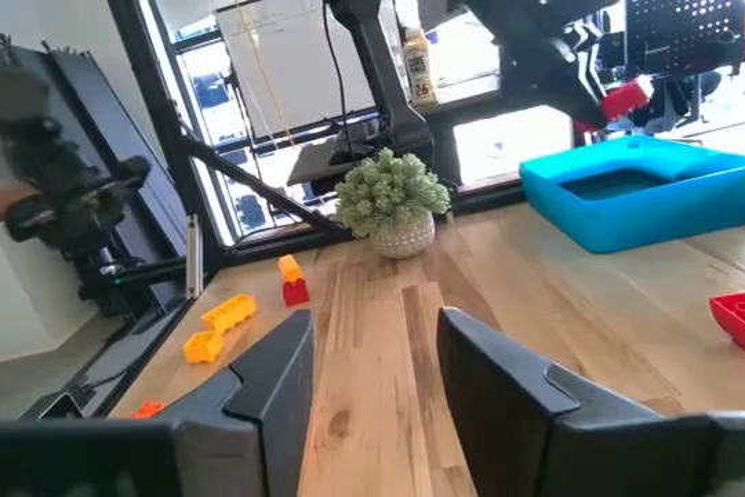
Q: How far is the dark red block @ (741,309) laterally from where the fingertips are?
(A) 0.29m to the right
(B) 0.29m to the left
A: A
Q: How far should I advance the hand so its fingertips are level with the dark red block @ (741,309)?
(A) 0.03m
(B) 0.11m
(C) 0.20m
(D) 0.06m
A: C
